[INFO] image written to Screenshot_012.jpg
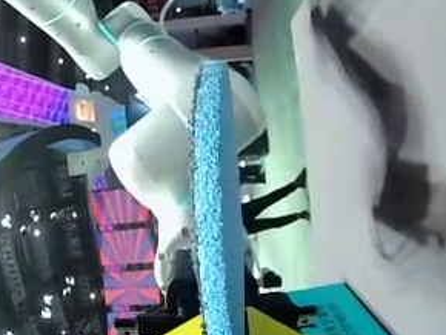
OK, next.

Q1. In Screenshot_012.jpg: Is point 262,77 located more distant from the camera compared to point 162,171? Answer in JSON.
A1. {"estimate": true}

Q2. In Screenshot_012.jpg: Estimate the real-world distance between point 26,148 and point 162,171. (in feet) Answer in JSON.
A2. {"estimate_ft": 17.0}

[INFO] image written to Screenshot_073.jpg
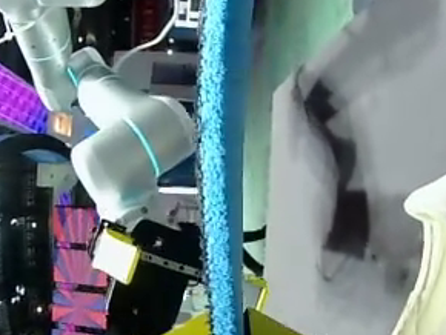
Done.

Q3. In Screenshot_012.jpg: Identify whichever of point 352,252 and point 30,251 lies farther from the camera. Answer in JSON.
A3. {"estimate": "point 30,251"}

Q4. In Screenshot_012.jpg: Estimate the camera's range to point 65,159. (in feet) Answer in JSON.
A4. {"estimate_ft": 20.9}

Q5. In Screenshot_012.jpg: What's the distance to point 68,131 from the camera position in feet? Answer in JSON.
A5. {"estimate_ft": 18.3}

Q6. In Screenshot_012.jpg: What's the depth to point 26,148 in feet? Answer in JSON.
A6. {"estimate_ft": 14.8}

